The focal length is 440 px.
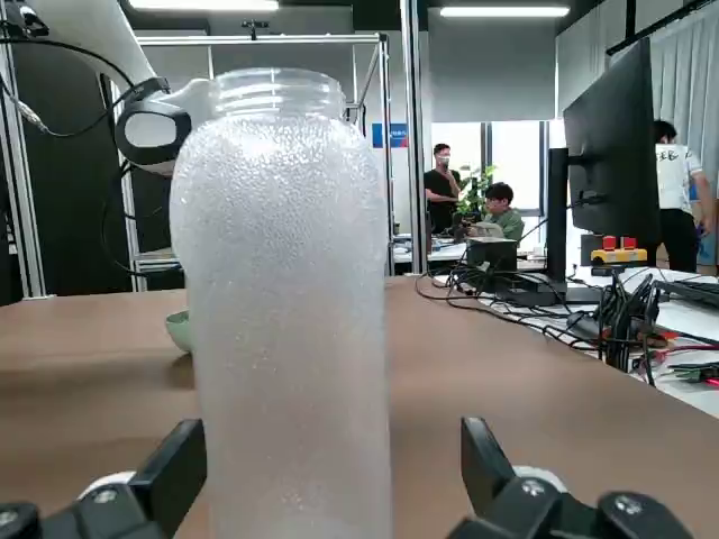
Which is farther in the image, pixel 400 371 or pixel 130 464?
pixel 400 371

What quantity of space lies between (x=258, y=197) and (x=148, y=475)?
0.09 meters

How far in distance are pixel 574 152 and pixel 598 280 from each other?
0.39 m

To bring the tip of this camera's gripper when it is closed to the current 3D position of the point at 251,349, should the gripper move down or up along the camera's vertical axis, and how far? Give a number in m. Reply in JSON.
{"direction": "up", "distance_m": 0.027}

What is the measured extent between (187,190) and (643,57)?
30.12 inches

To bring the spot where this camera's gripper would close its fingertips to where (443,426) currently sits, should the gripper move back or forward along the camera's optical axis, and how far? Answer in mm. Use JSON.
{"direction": "forward", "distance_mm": 237}

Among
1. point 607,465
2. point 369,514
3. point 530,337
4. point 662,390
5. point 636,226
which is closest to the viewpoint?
point 369,514

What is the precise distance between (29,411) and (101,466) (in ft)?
0.62

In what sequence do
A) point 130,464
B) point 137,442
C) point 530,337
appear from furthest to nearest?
point 530,337 → point 137,442 → point 130,464

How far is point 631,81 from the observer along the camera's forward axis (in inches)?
27.39

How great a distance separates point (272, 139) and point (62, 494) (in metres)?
0.32

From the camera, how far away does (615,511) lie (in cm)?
8.9

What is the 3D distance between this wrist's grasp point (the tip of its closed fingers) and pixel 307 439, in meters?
0.01

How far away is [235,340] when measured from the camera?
155 millimetres

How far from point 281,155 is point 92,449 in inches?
14.20

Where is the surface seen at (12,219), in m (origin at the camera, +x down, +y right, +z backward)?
(-0.152, -1.016, -1.259)

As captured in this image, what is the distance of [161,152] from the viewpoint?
1.560ft

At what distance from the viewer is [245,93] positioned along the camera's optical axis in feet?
0.51

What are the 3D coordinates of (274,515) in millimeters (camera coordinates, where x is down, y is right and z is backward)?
(92, -32, -162)

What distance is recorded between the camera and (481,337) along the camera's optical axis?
0.68 meters

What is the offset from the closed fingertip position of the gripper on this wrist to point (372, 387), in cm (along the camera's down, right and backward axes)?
(-0.8, 1.3, -1.8)

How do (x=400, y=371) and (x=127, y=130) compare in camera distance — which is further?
(x=400, y=371)

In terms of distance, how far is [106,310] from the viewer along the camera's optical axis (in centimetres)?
104.1

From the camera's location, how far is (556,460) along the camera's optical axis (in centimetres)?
32.7

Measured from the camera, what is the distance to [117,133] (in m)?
0.48

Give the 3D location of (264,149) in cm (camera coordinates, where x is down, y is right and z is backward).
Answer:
(-4.2, -3.3, -15.1)

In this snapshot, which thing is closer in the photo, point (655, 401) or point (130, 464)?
point (130, 464)
